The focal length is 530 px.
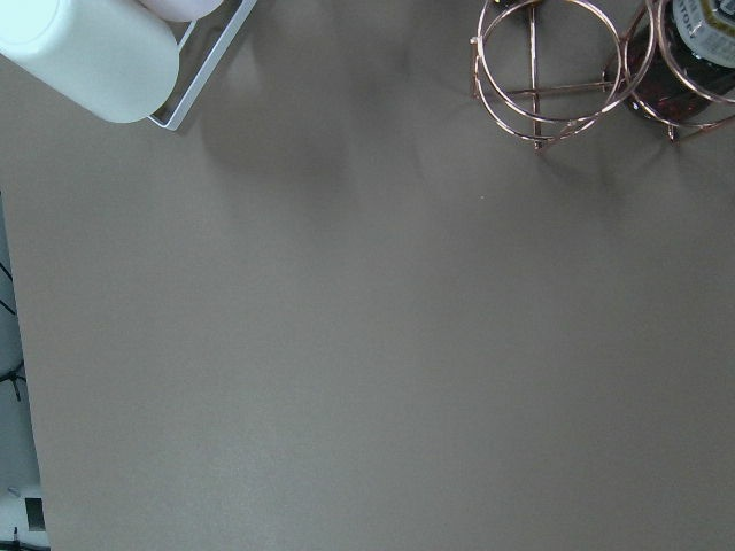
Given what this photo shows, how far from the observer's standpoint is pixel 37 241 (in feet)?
1.509

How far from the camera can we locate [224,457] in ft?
1.470

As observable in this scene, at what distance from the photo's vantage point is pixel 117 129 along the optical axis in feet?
1.436

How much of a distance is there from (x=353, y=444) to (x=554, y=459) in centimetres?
15.3

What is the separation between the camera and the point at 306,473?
0.436 m

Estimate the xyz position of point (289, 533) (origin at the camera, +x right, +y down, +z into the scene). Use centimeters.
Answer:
(-6.5, 21.2, 44.4)

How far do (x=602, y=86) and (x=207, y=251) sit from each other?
319 millimetres

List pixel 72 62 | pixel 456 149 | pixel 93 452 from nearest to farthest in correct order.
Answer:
pixel 72 62 → pixel 456 149 → pixel 93 452

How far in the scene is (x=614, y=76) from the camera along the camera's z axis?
362mm

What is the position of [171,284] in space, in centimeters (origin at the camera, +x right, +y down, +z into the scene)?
(-16.2, 0.5, 44.2)

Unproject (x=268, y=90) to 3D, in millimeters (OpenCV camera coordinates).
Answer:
(-77, -145, 412)

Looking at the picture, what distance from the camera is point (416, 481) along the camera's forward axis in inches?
16.53

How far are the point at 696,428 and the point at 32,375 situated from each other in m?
0.541

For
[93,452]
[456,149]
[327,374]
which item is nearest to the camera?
[456,149]

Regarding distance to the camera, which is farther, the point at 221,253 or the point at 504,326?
the point at 221,253

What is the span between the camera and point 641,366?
0.382m

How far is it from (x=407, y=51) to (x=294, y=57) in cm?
8.6

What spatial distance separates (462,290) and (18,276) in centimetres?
38.2

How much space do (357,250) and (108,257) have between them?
0.214 meters

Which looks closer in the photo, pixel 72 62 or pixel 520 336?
pixel 72 62

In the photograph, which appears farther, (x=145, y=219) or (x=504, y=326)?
(x=145, y=219)

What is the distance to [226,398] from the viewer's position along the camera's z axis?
443mm

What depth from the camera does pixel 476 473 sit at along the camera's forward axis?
410 millimetres
